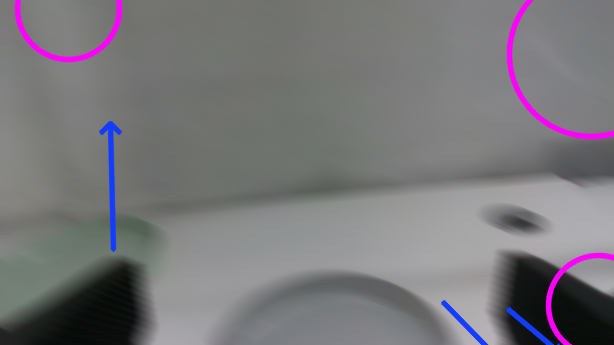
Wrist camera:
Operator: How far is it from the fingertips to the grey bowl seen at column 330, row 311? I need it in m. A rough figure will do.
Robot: 0.28
